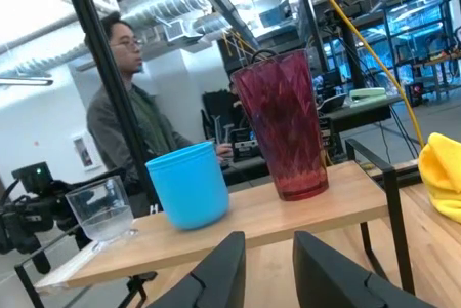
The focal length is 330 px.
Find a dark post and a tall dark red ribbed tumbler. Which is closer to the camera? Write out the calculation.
Dark post: pixel (129, 123), depth ≈ 78.1 cm
Tall dark red ribbed tumbler: pixel (273, 82), depth ≈ 35.4 cm
Comparison: 35.4 < 78.1
Closer to the camera: tall dark red ribbed tumbler
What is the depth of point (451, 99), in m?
5.091
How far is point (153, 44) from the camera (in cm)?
497.7
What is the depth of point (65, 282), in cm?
36.4
